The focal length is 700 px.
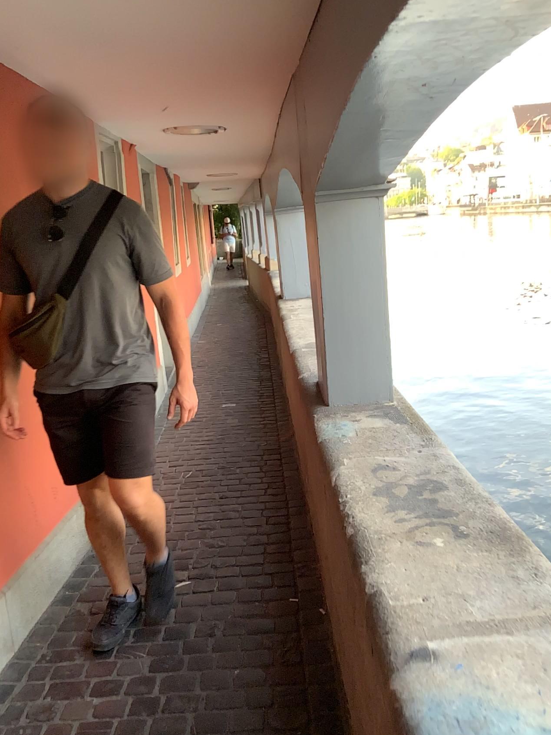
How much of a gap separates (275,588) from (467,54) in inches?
78.7

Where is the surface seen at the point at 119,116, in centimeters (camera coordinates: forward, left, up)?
(369, 82, 132)

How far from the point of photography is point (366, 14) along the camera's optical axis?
1.25m

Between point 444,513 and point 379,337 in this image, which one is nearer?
point 444,513

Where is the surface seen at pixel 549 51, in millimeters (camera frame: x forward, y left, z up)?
(1261, -494, 571)

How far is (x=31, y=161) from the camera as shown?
239 centimetres

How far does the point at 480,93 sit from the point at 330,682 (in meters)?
1.68

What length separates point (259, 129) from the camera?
4.14 metres

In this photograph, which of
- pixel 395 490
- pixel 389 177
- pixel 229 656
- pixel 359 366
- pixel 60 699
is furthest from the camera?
pixel 359 366

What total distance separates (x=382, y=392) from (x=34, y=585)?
1515 millimetres

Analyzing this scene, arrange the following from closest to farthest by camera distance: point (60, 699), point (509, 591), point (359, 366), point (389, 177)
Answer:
point (509, 591), point (60, 699), point (389, 177), point (359, 366)

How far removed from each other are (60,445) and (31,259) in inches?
23.3

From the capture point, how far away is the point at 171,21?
2033 mm

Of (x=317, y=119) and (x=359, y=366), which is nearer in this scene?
(x=317, y=119)

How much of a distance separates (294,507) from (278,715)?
1.40m

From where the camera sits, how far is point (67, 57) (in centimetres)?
241

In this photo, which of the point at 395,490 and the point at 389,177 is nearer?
the point at 395,490

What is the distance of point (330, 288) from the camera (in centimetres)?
277

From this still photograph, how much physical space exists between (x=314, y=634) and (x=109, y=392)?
41.7 inches

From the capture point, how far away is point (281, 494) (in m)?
3.50

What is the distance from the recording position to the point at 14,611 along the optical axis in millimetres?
2360

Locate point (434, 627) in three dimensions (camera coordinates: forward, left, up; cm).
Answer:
(129, -30, -49)

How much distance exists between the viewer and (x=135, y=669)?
221 centimetres
